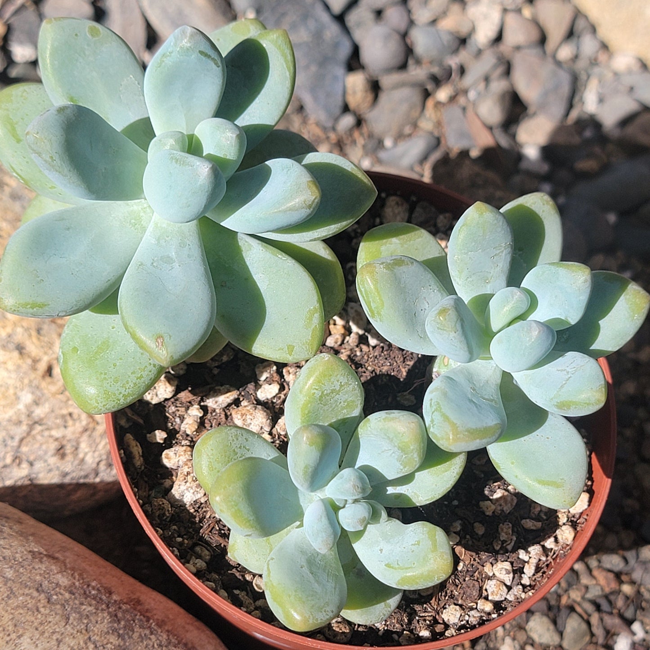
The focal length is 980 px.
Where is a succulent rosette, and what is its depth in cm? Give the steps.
Location: (330, 502)
Opposite edges: (285, 405), (398, 602)
Size in pixels = √((398 − 285)² + (602 − 405)²) = 227 px
True size ≈ 4.7 cm
Depth = focal length × true size ÷ size in pixels = 980 × 4.7 ÷ 227 = 20.3 cm
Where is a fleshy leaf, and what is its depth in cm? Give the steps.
Location: (169, 292)
Opposite edges: (168, 365), (169, 222)
Size in pixels = √((169 − 168)² + (365 − 222)²) = 143 px
True size ≈ 2.9 cm
Depth = focal length × true size ÷ size in pixels = 980 × 2.9 ÷ 143 = 19.9 cm
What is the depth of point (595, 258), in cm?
35.0
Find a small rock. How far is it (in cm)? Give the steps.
Location: (382, 50)
Opposite edges: (372, 74), (391, 29)
Size in pixels = √((391 − 372)² + (74 − 29)²) = 49 px
True size ≈ 1.8 cm
Depth = focal length × true size ÷ size in pixels = 980 × 1.8 ÷ 49 = 36.0 cm
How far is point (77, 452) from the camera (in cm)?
26.6
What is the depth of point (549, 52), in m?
0.372
